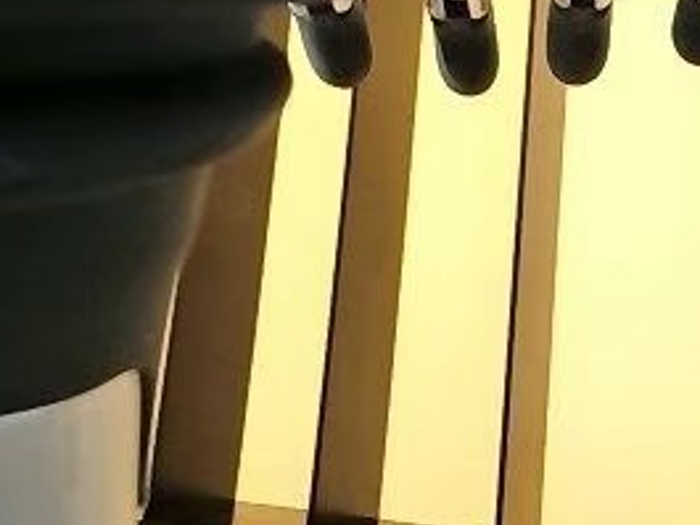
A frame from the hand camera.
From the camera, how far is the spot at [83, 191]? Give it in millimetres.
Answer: 58 millimetres.
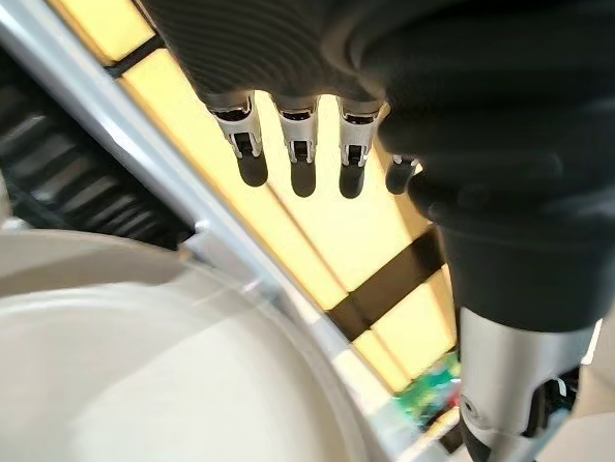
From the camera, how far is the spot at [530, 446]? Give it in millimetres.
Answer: 69 millimetres.
